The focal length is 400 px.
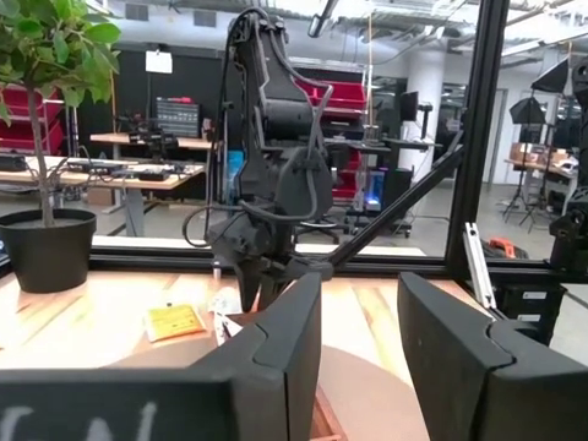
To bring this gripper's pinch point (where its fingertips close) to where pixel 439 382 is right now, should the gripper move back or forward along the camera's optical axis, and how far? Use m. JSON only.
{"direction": "back", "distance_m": 0.032}

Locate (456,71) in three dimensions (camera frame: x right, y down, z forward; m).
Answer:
(1.997, -1.828, 4.717)

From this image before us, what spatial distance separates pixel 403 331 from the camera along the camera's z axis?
9.9 centimetres

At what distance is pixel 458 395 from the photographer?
0.221 feet

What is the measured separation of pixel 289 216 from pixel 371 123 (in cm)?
358.9

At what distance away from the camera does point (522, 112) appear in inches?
179.01

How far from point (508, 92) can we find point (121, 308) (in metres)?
5.507

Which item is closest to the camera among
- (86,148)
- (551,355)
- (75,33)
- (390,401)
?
(551,355)

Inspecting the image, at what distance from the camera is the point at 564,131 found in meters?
4.289

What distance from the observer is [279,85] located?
51.3 centimetres

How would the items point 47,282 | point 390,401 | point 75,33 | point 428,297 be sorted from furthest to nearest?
point 47,282 > point 75,33 > point 390,401 > point 428,297

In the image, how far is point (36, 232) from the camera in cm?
54.1

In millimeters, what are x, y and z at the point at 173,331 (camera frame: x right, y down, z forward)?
(-142, 132, 481)

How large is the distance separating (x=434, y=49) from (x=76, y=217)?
16.352 ft

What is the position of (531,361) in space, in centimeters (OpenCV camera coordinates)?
(3.6, 2.2, 5.8)

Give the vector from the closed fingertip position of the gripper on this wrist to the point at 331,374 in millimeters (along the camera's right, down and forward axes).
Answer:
(21, 142, 306)

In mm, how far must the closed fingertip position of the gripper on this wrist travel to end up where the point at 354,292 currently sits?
530

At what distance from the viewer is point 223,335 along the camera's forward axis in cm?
34.0

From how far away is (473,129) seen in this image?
0.627 metres

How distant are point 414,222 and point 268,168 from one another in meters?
3.678

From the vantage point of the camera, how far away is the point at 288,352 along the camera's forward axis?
64 mm

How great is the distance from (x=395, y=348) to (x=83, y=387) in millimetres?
476

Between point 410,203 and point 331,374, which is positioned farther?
point 410,203

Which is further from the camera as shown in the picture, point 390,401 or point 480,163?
point 480,163

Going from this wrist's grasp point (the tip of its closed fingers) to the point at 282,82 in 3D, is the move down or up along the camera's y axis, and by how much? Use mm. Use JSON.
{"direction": "up", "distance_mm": 199}

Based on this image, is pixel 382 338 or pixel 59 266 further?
pixel 59 266

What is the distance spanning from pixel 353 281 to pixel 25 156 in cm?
207.9
